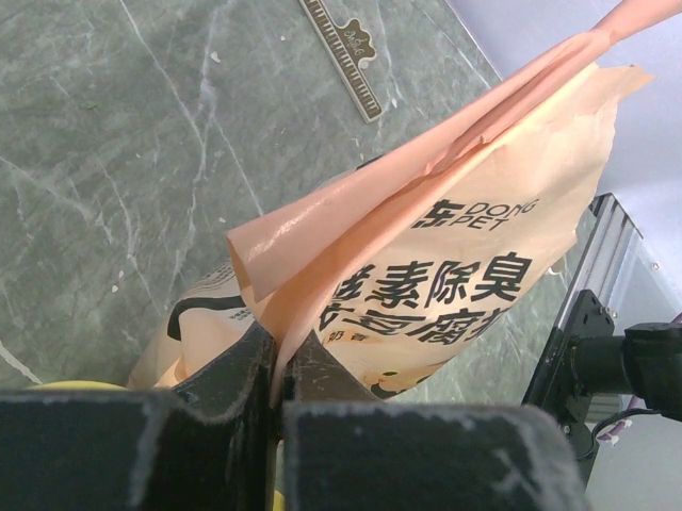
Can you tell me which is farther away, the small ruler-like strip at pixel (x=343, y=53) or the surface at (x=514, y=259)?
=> small ruler-like strip at pixel (x=343, y=53)
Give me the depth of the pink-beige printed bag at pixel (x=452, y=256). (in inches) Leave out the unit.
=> 6.2
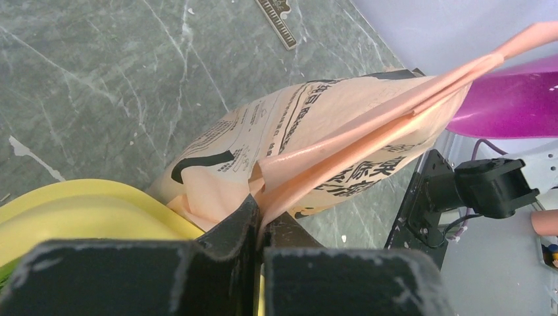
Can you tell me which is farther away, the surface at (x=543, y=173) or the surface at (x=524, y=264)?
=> surface at (x=524, y=264)
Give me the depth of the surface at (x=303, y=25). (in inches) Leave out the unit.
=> 19.7
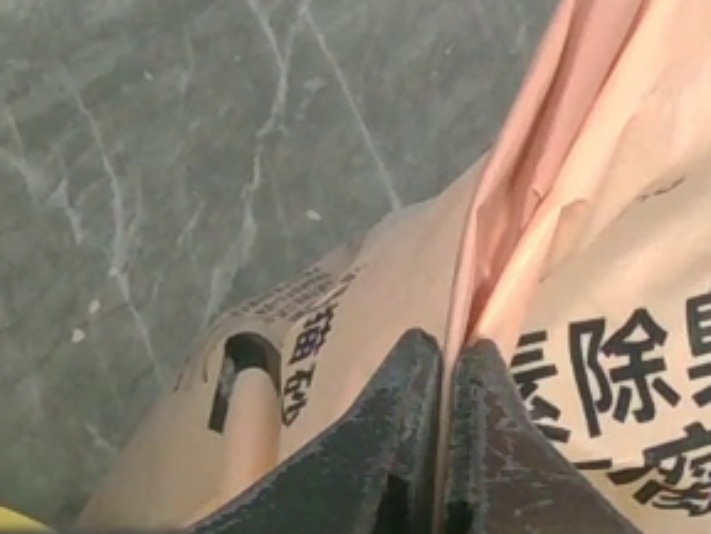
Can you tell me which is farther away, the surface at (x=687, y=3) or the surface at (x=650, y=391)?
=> surface at (x=650, y=391)
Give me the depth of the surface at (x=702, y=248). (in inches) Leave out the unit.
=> 7.4
